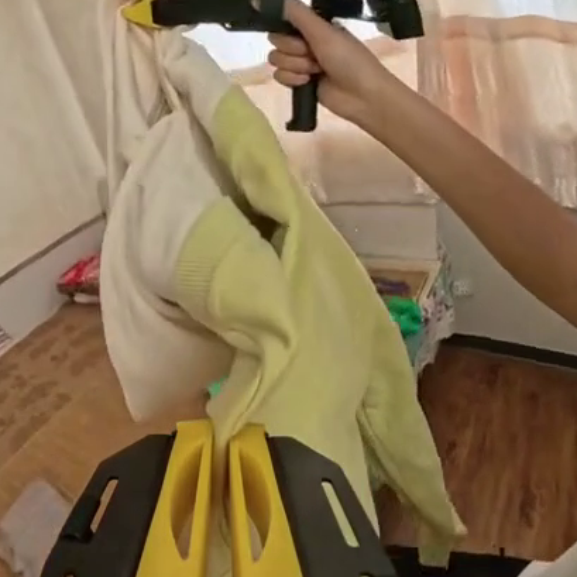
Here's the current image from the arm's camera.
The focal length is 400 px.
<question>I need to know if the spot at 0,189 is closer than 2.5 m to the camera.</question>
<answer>yes</answer>
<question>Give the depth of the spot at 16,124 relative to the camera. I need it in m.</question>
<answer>1.90 m</answer>
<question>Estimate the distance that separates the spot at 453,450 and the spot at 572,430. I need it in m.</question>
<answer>0.61 m</answer>
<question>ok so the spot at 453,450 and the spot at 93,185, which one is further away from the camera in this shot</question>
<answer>the spot at 93,185</answer>
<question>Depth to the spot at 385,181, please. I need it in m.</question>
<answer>1.62 m</answer>
